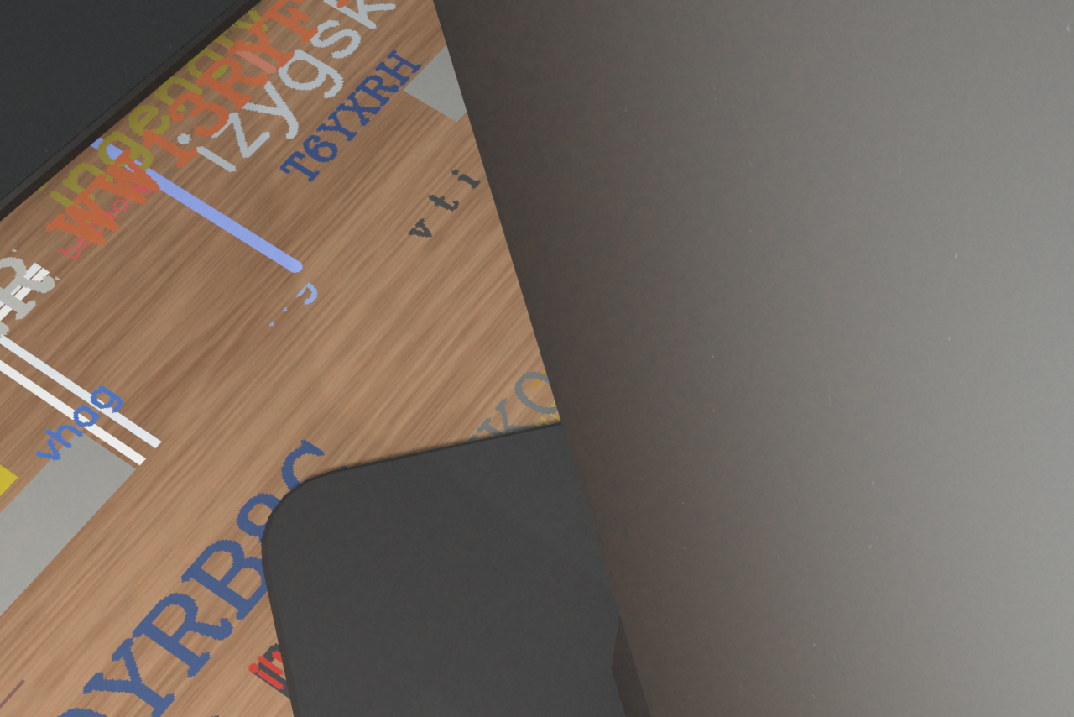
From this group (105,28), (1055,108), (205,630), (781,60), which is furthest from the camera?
(105,28)

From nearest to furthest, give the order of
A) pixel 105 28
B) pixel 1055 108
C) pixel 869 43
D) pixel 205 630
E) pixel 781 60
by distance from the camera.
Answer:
pixel 1055 108 → pixel 869 43 → pixel 781 60 → pixel 205 630 → pixel 105 28

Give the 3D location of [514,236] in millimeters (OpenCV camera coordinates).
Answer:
(-6, -32, 532)

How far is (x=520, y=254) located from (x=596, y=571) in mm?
116

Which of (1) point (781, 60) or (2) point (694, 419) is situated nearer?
(1) point (781, 60)

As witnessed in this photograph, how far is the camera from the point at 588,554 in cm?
60.2

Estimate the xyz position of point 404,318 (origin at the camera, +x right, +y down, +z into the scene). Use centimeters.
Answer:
(-4.2, -1.3, 65.5)

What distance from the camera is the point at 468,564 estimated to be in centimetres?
60.0

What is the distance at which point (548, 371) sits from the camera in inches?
20.74

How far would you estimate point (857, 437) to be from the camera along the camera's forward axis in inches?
10.96

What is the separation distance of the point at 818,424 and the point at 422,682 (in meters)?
0.30

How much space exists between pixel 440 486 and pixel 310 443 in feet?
0.15

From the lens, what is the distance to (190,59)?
0.70m

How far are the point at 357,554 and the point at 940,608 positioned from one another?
0.36 metres

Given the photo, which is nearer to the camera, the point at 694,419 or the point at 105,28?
the point at 694,419

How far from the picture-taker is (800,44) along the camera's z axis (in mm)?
268

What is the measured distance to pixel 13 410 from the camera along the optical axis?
633 millimetres

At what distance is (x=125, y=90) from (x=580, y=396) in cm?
27.1

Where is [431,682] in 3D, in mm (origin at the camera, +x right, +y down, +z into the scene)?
(-30, 92, 580)

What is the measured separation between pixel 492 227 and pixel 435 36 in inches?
3.28

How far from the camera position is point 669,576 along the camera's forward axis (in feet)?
1.39

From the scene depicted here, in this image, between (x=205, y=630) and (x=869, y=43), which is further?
(x=205, y=630)

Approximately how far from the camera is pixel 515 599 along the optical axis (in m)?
0.59
